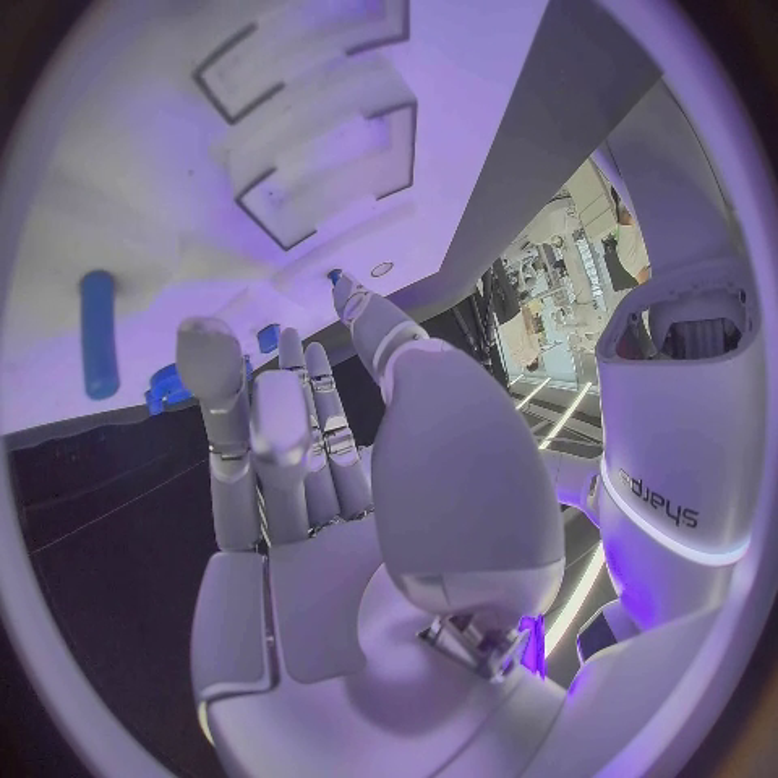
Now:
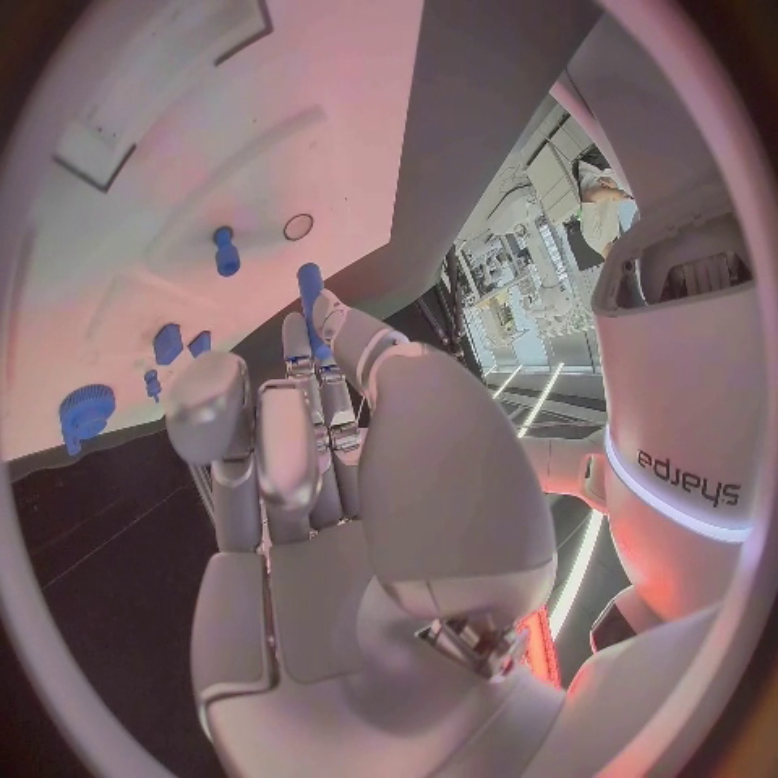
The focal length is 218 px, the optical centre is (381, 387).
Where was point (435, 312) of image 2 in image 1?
[467, 319]
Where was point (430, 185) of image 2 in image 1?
[477, 236]
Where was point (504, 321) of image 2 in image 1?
[535, 331]
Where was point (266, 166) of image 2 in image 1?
[374, 237]
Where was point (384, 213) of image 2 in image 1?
[440, 255]
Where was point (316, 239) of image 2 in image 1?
[391, 275]
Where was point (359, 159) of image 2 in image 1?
[430, 229]
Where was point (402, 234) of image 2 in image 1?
[450, 266]
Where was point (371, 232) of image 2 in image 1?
[427, 265]
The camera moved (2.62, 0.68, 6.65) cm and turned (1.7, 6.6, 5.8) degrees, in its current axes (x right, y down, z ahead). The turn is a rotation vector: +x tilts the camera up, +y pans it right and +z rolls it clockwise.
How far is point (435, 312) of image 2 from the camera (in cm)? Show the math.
Same point in image 1: (467, 319)
Lens distortion: too large to triangulate
Depth: about 71.9 cm
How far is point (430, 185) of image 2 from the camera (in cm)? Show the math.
Same point in image 1: (477, 236)
Lens distortion: too large to triangulate
Depth: about 17.2 cm
